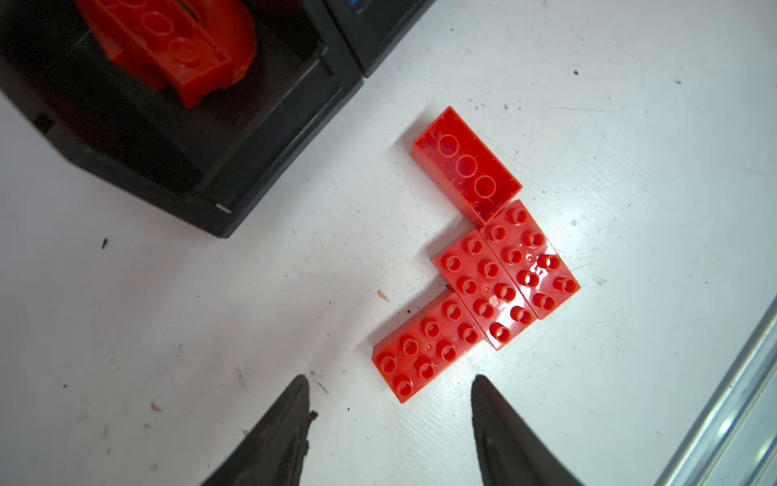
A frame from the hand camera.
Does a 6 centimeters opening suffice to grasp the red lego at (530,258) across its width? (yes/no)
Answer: Yes
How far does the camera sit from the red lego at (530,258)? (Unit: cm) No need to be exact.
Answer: Approx. 16 centimeters
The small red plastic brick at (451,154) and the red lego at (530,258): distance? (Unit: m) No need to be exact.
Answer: Approx. 0.08 meters
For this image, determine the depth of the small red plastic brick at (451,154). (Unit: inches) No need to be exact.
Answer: Approx. 6 inches
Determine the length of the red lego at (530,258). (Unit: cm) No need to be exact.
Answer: Approx. 6 centimeters
